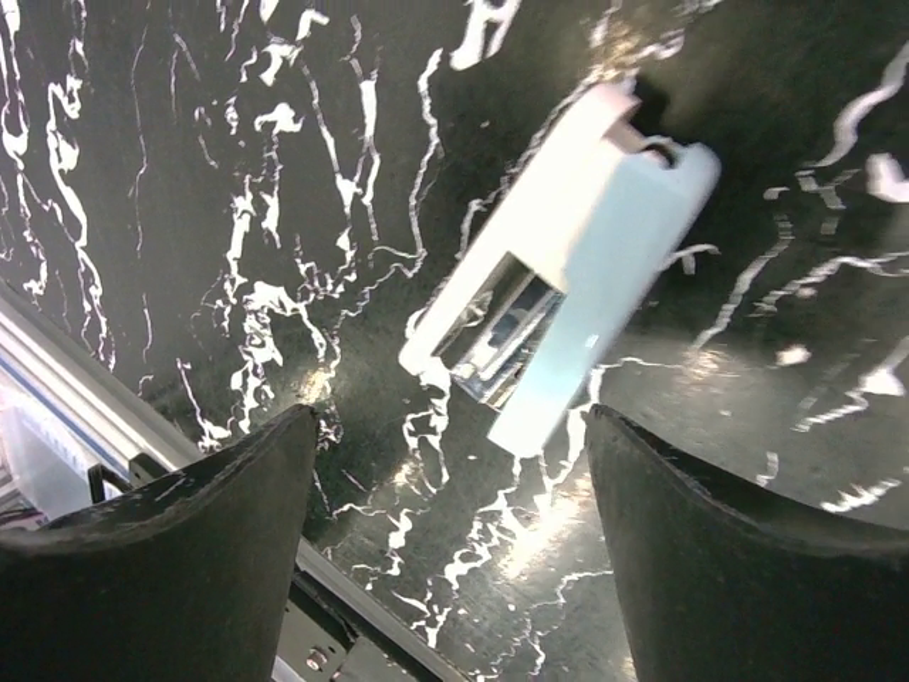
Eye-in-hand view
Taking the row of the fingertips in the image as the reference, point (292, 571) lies below it.
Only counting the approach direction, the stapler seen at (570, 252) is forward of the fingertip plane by 24 millimeters.
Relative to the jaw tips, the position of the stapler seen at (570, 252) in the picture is higher.
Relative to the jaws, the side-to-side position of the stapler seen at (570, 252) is 29 millimeters right.
